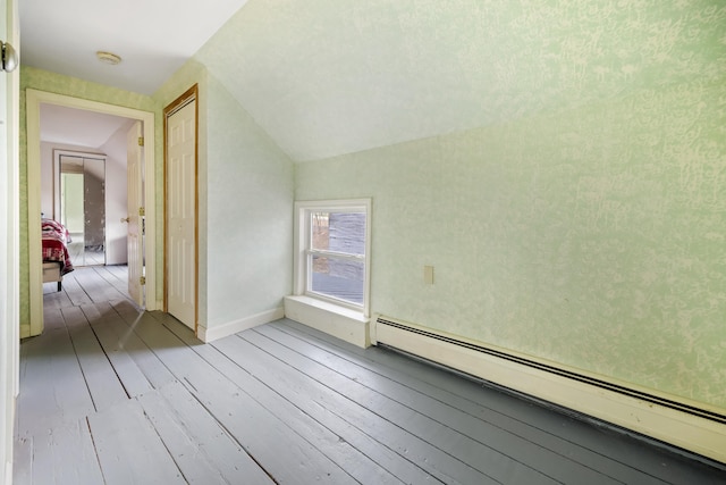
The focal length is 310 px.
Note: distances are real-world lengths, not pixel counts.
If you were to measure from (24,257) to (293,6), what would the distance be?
9.77 ft

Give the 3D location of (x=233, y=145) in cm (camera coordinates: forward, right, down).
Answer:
(262, -111, -82)

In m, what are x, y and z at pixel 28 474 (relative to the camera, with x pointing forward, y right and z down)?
(1.23, -1.34, 0.93)

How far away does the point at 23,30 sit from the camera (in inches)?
82.8

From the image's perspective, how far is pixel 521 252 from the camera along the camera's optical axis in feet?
5.87

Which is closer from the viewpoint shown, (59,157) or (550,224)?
(550,224)

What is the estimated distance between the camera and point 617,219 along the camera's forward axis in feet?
4.92

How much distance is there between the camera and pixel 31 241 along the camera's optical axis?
2592mm

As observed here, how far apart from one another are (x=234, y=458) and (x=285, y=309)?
1808 millimetres

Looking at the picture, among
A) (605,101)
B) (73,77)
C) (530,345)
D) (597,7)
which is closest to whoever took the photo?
(597,7)

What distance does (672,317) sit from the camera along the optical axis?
1.40 m

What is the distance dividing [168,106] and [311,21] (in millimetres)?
2065

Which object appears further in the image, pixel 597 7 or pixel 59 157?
pixel 59 157

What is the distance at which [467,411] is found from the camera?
5.45ft

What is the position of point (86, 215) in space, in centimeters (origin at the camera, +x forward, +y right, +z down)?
(625, -564, -56)

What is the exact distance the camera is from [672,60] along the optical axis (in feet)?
4.23

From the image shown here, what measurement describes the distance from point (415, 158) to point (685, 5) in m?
1.37

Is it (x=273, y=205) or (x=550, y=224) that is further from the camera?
(x=273, y=205)

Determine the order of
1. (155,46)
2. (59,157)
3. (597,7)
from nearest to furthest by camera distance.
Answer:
1. (597,7)
2. (155,46)
3. (59,157)

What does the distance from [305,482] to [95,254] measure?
24.7ft

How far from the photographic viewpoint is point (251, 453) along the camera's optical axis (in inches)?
53.9

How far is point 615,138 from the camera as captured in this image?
4.88 feet

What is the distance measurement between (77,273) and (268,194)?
471cm
